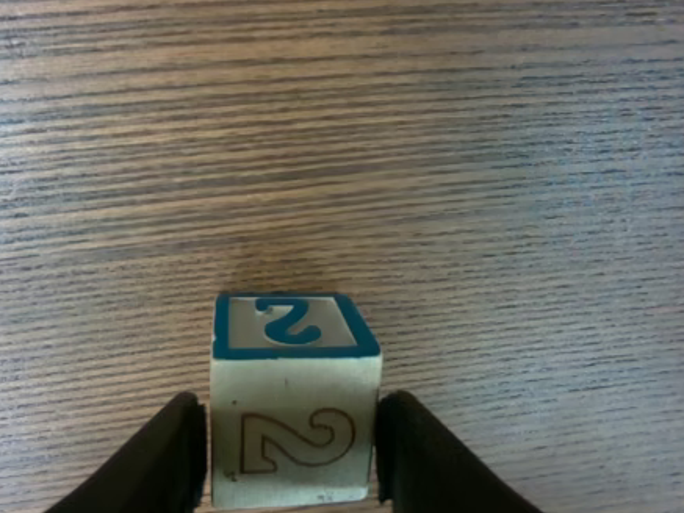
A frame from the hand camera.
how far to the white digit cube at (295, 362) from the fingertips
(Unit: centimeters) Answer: About 1.7cm
